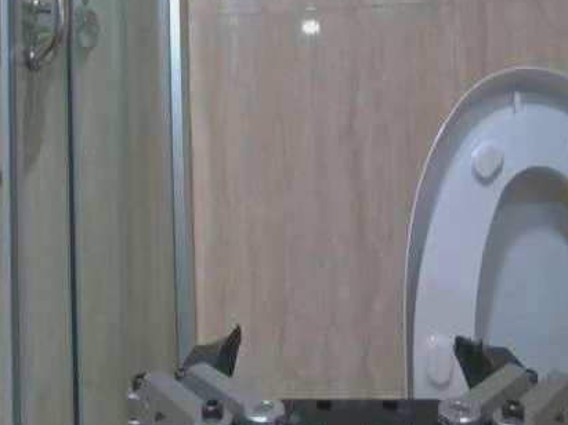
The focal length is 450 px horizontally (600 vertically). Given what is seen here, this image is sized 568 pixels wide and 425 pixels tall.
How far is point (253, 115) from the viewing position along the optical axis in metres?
1.01

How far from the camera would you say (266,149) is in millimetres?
1009

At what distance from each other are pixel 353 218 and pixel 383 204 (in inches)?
2.79

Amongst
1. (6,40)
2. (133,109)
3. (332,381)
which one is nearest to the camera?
(6,40)

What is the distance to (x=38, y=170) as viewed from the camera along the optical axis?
63.3cm

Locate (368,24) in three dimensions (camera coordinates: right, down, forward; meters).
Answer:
(0.187, -0.312, 0.978)

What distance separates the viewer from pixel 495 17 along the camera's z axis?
37.25 inches

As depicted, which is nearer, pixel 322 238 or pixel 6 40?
pixel 6 40

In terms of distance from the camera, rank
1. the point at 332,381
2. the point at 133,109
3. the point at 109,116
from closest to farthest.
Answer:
the point at 109,116 → the point at 133,109 → the point at 332,381

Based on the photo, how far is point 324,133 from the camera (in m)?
0.99

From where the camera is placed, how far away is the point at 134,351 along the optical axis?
826 millimetres

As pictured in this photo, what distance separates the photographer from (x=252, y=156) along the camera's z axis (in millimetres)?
1014

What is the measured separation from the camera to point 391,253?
0.97 metres

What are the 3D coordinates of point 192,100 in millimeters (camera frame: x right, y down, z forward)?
(-200, -188, 1029)

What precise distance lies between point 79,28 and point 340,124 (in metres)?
0.52

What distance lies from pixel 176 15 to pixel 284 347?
0.59 metres

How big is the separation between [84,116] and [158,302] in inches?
13.53

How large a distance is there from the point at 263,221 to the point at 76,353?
0.46 m

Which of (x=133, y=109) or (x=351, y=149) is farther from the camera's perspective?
(x=351, y=149)

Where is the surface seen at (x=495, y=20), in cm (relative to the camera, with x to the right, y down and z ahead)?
(46.7, -32.0, 94.6)

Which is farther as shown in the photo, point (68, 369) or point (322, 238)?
point (322, 238)

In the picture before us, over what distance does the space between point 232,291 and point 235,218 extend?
4.78 inches

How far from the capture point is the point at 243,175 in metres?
1.02
